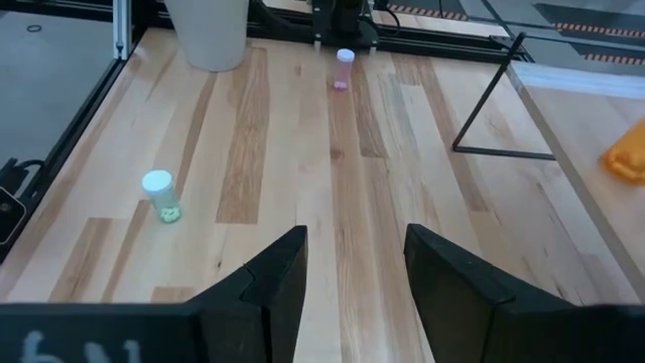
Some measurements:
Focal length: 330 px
Operator: Determine the left-right offset of the toppled orange bottle from the fingertips. Measure in millimeters. Reply in plain English.
Robot: 238 mm right or so.
Operator: How much more must the gripper move forward for its fingers to be level with the toppled orange bottle in millimeters? Reply in plain English.
Robot: Estimated 167 mm.
Operator: How far is the white cap at column 157, row 179 from the end effector fingertips in millimeters? Reply in plain English.
Robot: Approximately 266 mm.
